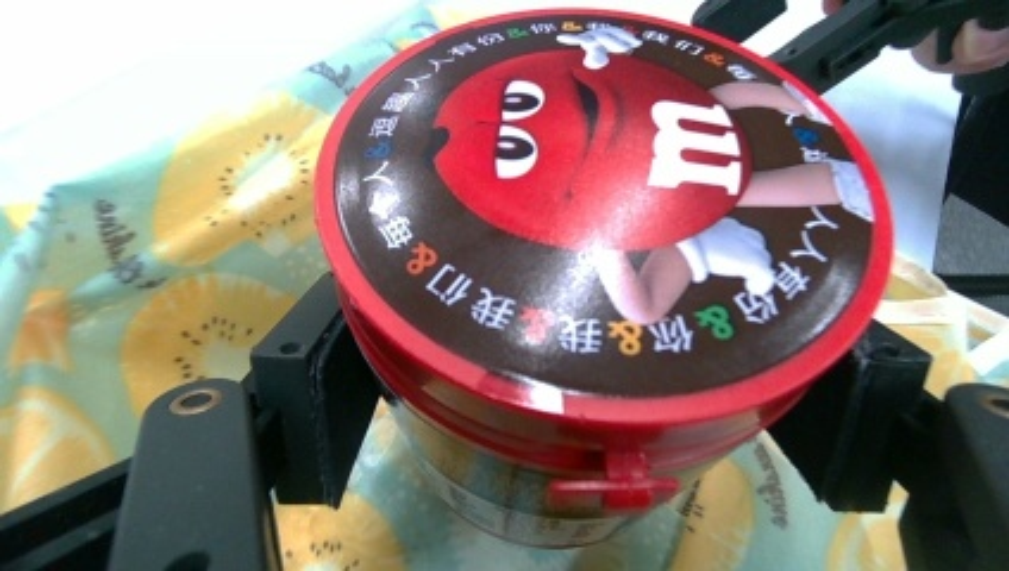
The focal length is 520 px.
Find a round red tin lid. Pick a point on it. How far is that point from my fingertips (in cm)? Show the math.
Where the fingertips would meet: at (551, 315), depth ≈ 11.2 cm
Round red tin lid: at (603, 215), depth ≈ 6.4 cm
Forward = object depth - fingertip depth = 6.4 - 11.2 = -4.8 cm
Right of the fingertips ≈ 0.2 cm
Down from the fingertips ≈ -1.5 cm
Distance = sqrt(forward^2 + right^2 + down^2) = sqrt((-4.8)^2 + 0.2^2 + (-1.5)^2) = 5.0 cm
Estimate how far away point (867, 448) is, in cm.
7.4
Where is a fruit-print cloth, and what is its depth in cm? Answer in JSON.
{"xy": [163, 258], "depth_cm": 10.5}
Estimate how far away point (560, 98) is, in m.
0.075
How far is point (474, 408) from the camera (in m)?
0.055
